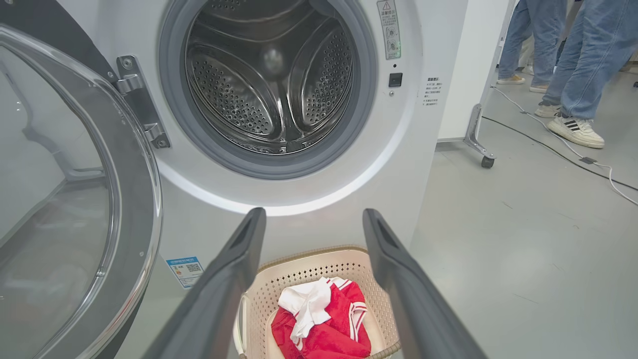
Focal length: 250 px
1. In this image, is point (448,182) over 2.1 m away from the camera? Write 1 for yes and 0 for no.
0
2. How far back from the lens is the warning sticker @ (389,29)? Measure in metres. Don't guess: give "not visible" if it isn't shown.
Roughly 0.336 m.
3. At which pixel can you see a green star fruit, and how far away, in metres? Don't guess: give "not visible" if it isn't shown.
not visible
